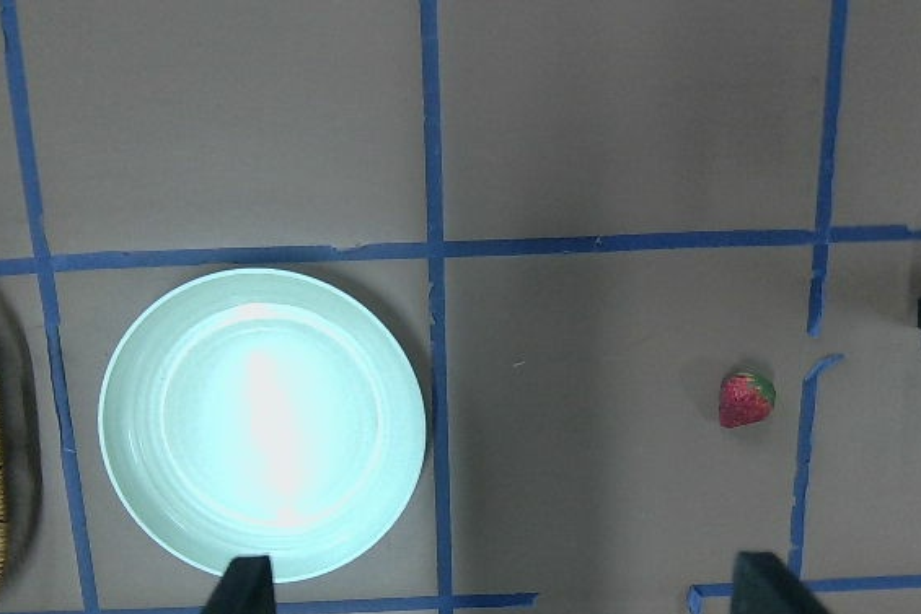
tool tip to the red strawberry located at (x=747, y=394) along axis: 0.31 meters
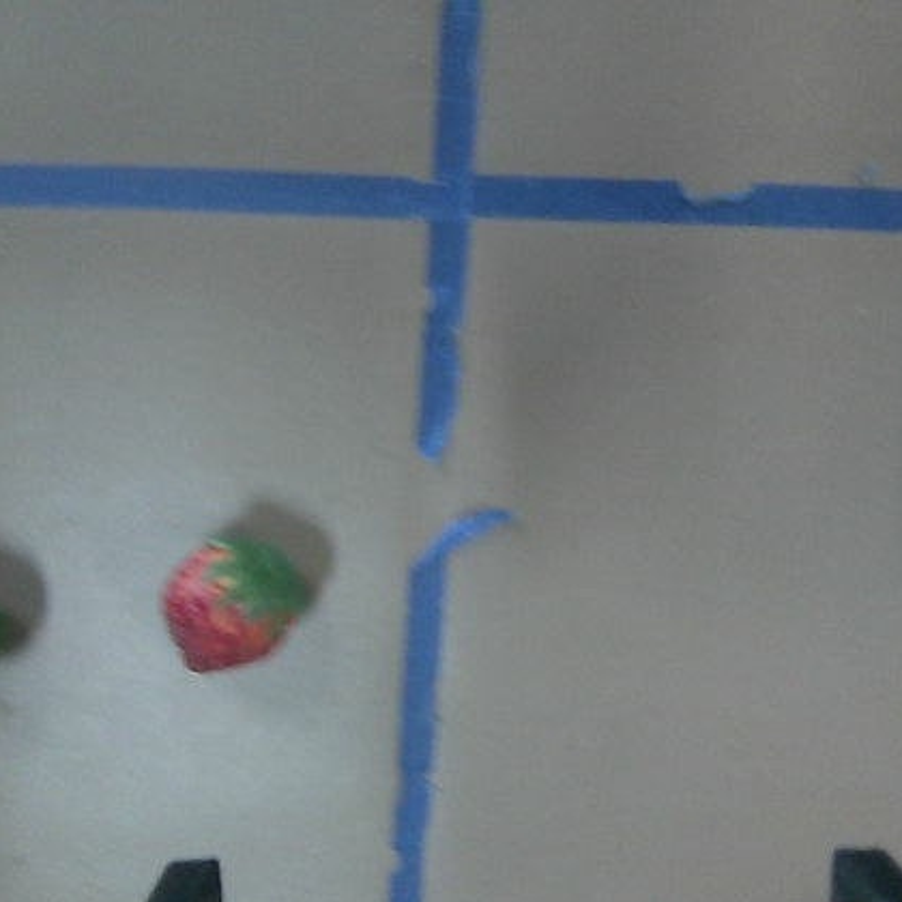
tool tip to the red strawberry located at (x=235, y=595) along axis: 0.07 meters
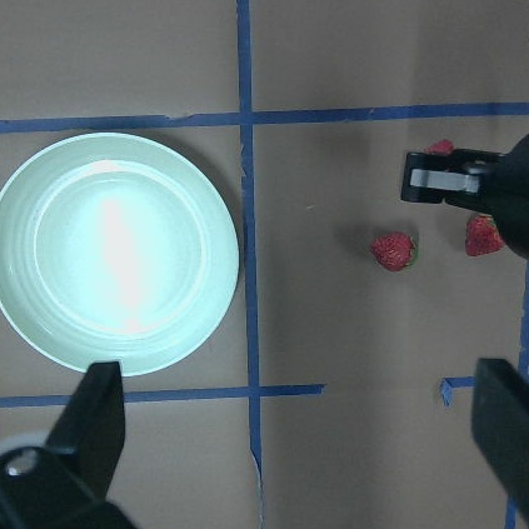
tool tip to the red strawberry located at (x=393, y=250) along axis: 0.30 meters
